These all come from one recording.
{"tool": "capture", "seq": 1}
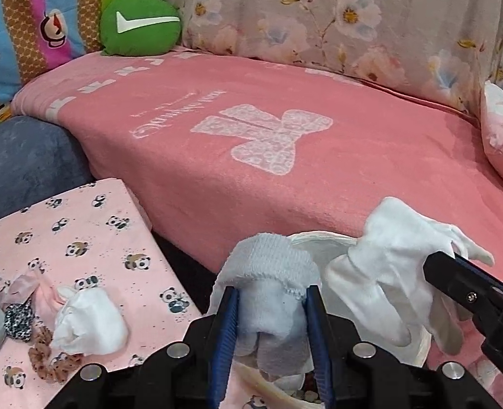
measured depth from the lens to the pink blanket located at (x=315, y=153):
51.3 centimetres
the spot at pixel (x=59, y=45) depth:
81.8 centimetres
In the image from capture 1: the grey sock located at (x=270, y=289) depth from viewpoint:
11.0 centimetres
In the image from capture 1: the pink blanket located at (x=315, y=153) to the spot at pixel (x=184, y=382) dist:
48.4 centimetres
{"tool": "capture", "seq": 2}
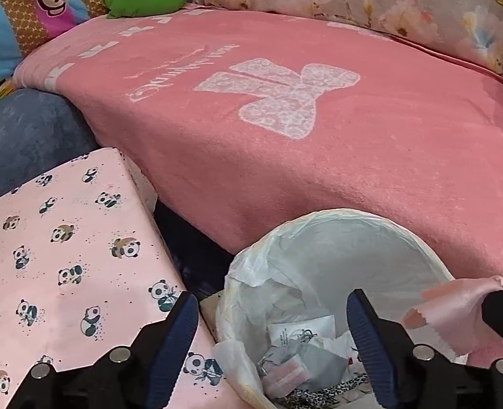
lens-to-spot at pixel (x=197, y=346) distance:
23.8 centimetres
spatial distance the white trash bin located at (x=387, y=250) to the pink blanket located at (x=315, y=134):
17.4 centimetres
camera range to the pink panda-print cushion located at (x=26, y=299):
25.7 centimetres
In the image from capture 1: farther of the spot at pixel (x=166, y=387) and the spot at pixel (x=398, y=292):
the spot at pixel (x=398, y=292)
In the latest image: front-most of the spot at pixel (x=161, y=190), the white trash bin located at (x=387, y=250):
the white trash bin located at (x=387, y=250)
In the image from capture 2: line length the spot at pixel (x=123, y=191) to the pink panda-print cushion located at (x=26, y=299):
19.0 centimetres
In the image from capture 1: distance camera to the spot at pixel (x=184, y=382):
6.7 centimetres
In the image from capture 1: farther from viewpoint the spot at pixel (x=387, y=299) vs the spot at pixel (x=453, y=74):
the spot at pixel (x=453, y=74)
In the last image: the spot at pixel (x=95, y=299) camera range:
26.6 centimetres
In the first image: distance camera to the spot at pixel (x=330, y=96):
74.7 centimetres
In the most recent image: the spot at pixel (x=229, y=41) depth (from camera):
63.3 centimetres
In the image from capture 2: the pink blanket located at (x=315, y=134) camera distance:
37.5 centimetres
